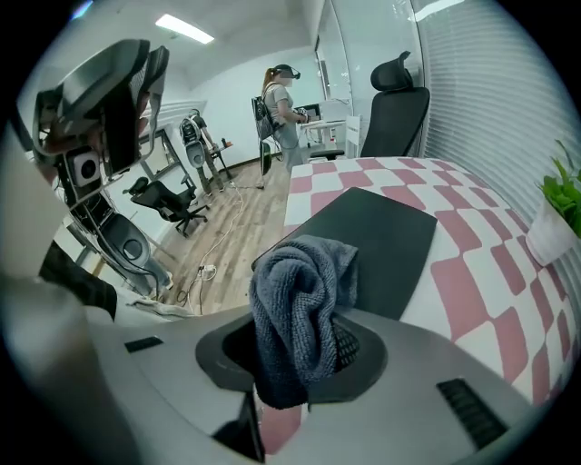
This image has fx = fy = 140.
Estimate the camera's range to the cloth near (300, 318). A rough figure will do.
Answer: 3 inches
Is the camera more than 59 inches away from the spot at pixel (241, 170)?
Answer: yes
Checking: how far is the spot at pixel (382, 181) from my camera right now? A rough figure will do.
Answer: 10 inches
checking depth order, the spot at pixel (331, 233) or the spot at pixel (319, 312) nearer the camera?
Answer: the spot at pixel (319, 312)
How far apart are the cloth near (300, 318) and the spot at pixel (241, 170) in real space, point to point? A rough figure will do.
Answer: 149 inches
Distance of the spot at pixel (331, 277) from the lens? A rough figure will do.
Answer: 3 inches
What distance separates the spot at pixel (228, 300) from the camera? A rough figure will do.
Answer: 37 inches
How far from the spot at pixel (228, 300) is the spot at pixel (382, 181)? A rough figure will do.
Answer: 46 inches
